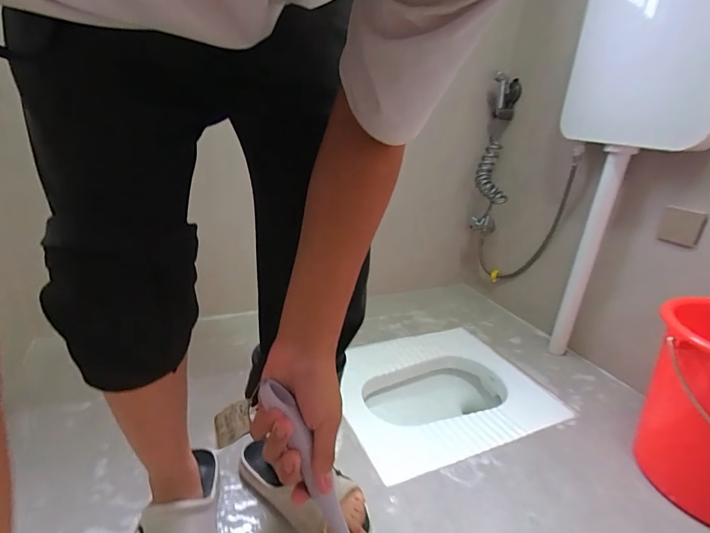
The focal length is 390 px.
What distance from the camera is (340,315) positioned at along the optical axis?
383 millimetres

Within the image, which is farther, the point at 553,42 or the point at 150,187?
the point at 553,42

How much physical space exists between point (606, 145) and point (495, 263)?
2.048ft

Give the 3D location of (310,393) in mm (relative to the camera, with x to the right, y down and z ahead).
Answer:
(-41, 118, 359)

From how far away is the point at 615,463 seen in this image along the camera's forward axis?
2.885ft

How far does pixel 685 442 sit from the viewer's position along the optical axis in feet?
2.518

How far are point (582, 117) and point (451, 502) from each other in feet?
3.463

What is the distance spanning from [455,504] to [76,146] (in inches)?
32.95

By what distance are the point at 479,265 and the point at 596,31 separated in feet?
2.888

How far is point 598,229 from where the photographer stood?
112.5cm

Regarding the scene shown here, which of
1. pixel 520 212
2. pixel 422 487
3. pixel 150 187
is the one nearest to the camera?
pixel 150 187

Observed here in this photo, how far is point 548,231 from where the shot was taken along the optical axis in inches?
52.26

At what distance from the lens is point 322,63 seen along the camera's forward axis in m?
0.565

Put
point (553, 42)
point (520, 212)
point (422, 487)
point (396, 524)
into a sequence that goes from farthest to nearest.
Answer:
point (520, 212)
point (553, 42)
point (422, 487)
point (396, 524)

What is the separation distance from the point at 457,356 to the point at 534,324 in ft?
1.158

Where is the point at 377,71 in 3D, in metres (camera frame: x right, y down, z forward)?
(0.018, -0.152, 0.304)

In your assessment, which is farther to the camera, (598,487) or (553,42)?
(553,42)

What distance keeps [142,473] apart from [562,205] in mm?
1336

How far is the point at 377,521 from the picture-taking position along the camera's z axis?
0.708 m

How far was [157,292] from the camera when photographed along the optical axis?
0.470 meters

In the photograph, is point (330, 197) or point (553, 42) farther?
point (553, 42)

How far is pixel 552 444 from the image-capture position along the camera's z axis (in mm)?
935

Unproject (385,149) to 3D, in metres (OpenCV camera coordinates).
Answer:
(0.030, -0.114, 0.382)
